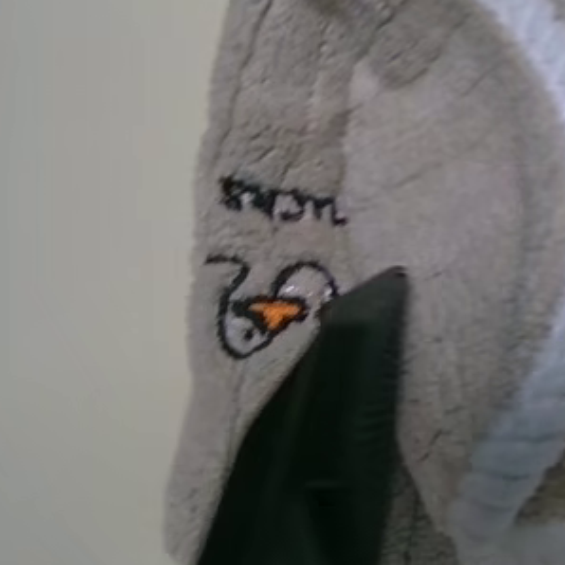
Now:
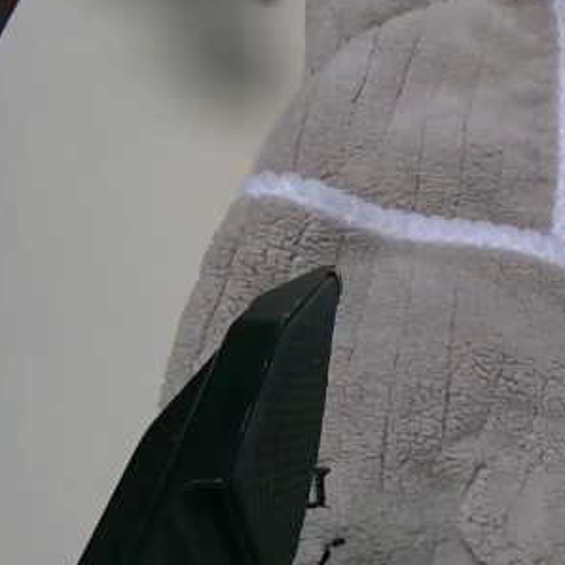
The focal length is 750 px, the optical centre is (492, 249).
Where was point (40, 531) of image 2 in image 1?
[118, 194]
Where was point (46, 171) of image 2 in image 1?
out of view
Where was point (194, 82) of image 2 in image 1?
out of view
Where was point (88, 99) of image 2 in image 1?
out of view
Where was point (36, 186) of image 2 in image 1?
out of view
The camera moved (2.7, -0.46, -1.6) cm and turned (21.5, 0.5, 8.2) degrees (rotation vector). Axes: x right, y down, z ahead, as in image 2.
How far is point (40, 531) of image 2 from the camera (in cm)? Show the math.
Match in image 1: (118, 194)
Lens distortion: too large to triangulate
Depth by eye ≈ 21.0 cm
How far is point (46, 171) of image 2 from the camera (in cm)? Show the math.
Match in image 1: out of view, so can't triangulate
Depth by eye ≈ 25.4 cm
